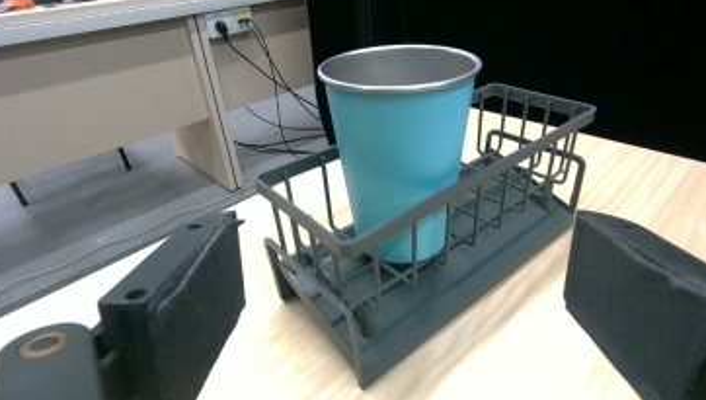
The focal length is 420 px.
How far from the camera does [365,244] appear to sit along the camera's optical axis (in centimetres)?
19.3

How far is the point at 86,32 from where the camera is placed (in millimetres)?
1255

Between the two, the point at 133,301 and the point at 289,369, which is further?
the point at 289,369

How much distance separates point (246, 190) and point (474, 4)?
3.804 ft

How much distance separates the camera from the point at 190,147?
6.427 ft

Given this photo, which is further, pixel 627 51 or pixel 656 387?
pixel 627 51

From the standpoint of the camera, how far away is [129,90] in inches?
55.69

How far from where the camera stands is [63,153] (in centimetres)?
136.2

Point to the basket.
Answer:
[318, 254]

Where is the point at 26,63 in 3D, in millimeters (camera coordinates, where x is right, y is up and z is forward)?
(-908, 380, 1212)

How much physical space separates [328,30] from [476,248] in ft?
4.210

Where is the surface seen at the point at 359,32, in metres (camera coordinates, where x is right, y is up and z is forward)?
(0.022, 0.521, 1.319)

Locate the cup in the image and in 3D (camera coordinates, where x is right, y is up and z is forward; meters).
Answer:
(400, 145), at (0.024, 0.027, 0.208)

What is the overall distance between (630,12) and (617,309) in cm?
92.4

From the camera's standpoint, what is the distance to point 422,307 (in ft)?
0.879

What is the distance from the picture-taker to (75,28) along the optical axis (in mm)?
1226

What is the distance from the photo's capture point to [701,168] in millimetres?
412

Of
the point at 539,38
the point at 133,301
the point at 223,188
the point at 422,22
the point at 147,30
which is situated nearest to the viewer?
the point at 133,301

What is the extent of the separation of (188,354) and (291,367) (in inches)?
7.70
